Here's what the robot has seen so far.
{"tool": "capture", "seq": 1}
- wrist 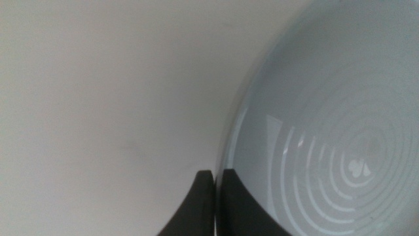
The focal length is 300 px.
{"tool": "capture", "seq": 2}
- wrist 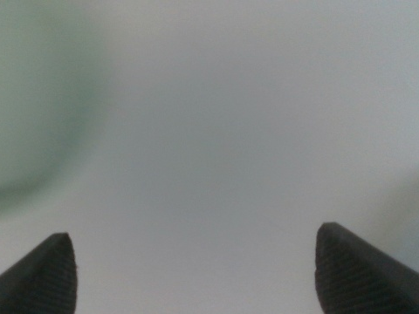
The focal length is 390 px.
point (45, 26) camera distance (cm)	26.7
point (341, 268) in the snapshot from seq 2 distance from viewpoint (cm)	10.4
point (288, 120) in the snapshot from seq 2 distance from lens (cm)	29.0
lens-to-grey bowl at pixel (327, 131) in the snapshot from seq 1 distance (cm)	13.5
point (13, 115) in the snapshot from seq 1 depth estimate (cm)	18.4
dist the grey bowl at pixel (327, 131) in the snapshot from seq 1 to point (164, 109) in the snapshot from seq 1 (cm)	10.8
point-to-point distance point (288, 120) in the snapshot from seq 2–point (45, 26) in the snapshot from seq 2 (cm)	18.2
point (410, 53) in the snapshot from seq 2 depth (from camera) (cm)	31.4
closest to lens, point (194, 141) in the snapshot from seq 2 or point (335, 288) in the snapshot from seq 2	point (335, 288) in the snapshot from seq 2
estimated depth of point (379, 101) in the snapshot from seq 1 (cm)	13.9
